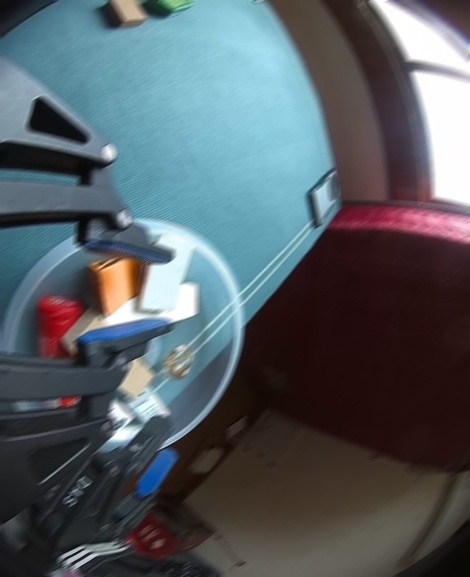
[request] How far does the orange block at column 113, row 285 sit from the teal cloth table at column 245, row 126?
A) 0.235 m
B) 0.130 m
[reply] A
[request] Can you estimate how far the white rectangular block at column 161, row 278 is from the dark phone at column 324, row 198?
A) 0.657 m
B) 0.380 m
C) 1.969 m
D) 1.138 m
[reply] B
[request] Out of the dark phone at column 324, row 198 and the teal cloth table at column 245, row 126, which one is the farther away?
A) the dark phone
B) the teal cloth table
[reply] A
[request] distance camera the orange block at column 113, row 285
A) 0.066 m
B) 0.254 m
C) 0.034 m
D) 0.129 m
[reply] D
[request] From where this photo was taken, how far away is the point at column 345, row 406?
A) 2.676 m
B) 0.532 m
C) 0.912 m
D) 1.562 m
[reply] C
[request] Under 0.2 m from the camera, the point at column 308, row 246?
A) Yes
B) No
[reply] B
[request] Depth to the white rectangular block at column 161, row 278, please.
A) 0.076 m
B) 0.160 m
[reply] B
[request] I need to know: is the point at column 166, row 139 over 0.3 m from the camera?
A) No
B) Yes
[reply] A
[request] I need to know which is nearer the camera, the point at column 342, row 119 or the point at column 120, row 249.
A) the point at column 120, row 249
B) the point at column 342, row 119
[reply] A
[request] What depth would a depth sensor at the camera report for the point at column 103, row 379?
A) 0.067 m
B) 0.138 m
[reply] A
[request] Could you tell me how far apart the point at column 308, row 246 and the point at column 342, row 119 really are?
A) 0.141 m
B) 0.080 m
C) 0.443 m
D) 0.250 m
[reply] C
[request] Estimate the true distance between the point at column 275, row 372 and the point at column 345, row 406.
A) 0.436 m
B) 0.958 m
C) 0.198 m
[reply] A
